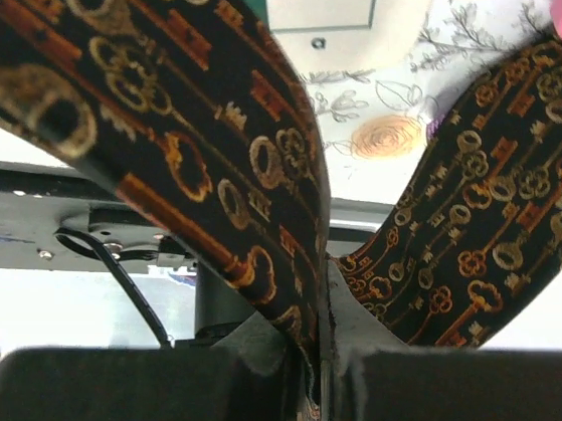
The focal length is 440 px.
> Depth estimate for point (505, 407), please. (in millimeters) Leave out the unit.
29
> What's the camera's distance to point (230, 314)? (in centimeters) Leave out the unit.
27.0
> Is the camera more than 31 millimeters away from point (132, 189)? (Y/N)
Y.
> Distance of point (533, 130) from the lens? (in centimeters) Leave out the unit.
15.2
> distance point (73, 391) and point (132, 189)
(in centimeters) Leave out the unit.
3.6
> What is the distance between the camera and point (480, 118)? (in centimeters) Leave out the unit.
16.9
